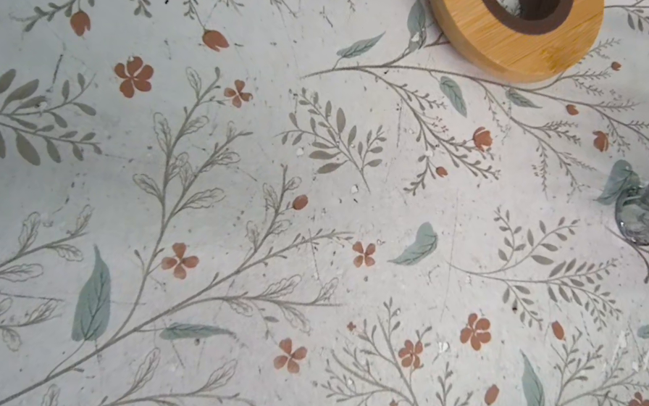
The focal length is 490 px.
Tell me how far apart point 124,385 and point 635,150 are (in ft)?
0.959

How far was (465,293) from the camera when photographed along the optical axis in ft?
0.804

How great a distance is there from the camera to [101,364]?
209 mm

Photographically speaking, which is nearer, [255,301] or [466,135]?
[255,301]

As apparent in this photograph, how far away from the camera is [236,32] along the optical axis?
0.771 ft

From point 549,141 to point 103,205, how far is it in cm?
22.8

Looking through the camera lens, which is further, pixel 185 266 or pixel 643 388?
pixel 643 388

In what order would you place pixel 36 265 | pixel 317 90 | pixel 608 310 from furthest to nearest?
1. pixel 608 310
2. pixel 317 90
3. pixel 36 265

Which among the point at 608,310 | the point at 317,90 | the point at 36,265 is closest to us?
the point at 36,265

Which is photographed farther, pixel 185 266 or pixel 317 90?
pixel 317 90

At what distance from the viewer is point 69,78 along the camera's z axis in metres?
0.217

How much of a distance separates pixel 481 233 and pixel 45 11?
226mm

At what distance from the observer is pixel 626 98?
0.281 meters

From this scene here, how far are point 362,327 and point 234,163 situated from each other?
0.305ft

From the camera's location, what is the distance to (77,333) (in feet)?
0.682

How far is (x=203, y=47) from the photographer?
0.757 feet

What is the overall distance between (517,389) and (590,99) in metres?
0.159

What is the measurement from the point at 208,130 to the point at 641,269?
0.247m

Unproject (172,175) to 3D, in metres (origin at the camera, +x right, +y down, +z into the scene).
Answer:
(-0.066, -0.012, 0.222)

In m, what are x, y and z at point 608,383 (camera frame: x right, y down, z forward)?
(0.153, 0.090, 0.256)

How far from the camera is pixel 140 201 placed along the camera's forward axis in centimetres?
21.8

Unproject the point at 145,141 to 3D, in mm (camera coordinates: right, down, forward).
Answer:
(-78, -26, 221)

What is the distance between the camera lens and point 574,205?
26.4 centimetres
